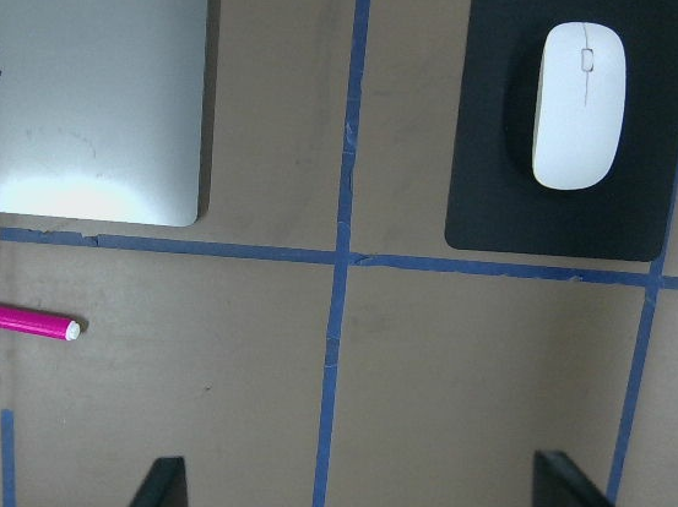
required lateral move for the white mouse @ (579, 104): right
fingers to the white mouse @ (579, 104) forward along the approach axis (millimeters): 238
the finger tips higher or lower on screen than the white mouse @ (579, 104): lower
